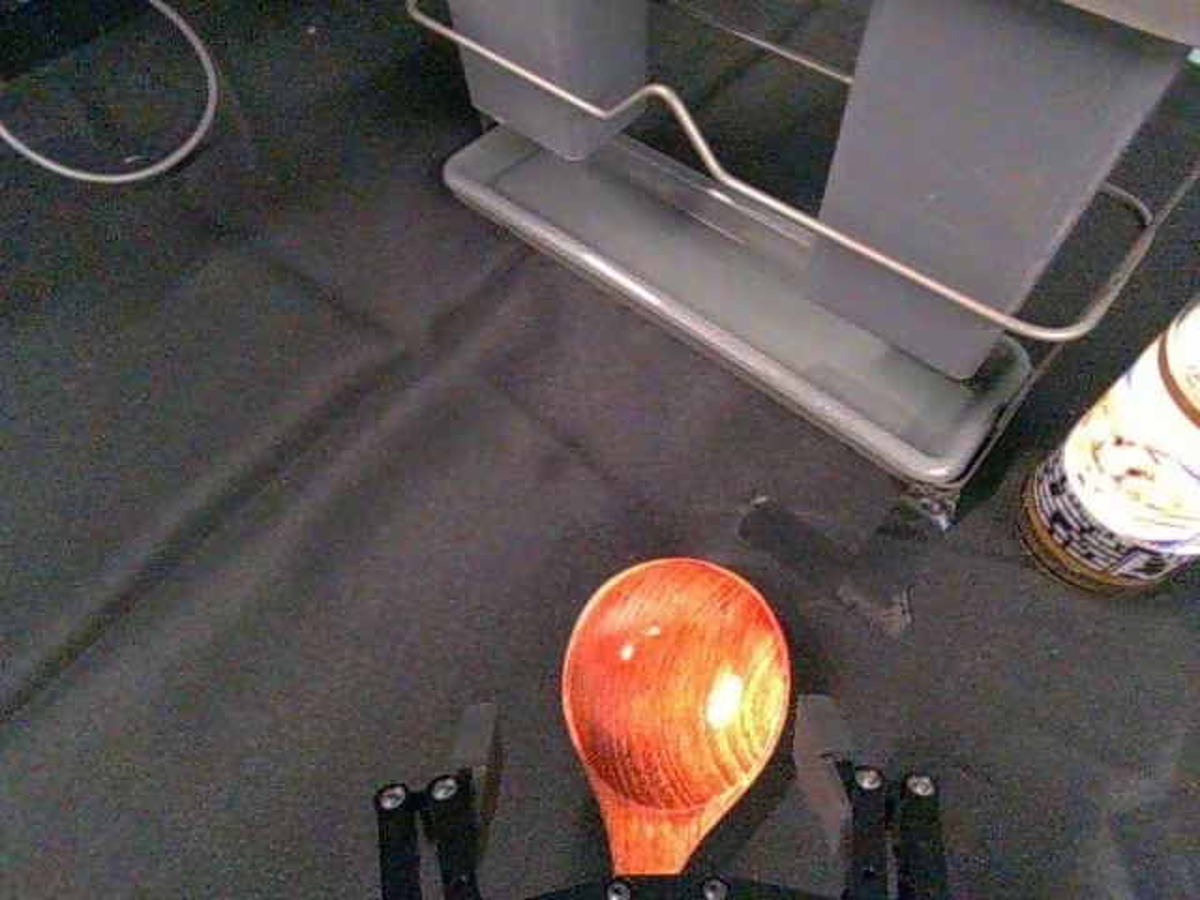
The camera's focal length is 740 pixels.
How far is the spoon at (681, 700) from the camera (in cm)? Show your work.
Actual size ~ 6.8 cm
Opposite edges: (637, 565), (720, 818)
Apparent size = sqrt((720 - 637)**2 + (818 - 565)**2) = 266 px
Distance = focal length * actual size / apparent size = 740 * 6.8 / 266 = 18.9 cm
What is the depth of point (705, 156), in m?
0.210
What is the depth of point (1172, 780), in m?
0.201
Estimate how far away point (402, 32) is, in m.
0.386
